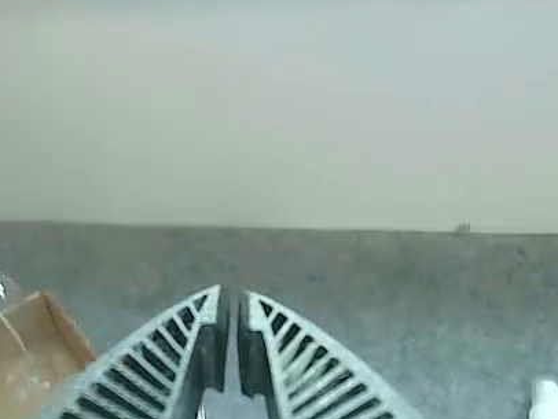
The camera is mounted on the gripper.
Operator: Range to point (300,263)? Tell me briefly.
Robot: The camera is 513 mm from point (300,263).
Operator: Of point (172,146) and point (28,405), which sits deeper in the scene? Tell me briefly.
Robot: point (172,146)
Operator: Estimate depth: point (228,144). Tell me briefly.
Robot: Its depth is about 520 mm.
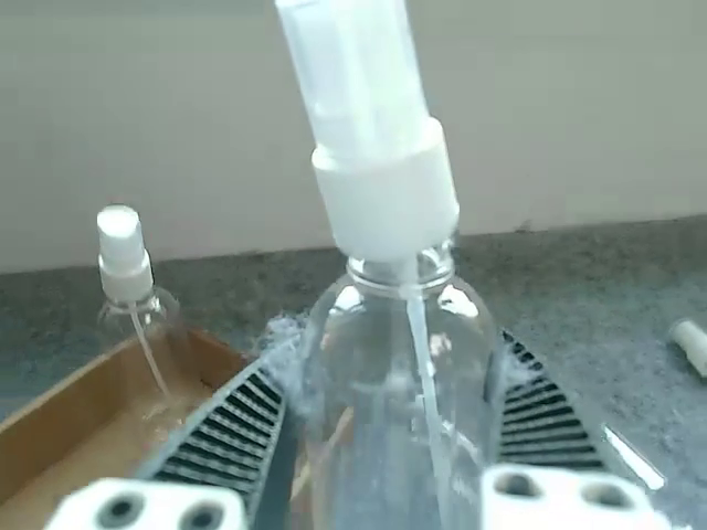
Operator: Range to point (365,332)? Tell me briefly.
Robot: The camera is 101 mm from point (365,332).
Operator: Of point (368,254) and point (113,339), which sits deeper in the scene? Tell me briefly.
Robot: point (113,339)
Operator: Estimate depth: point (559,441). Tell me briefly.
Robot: Its depth is about 88 mm.
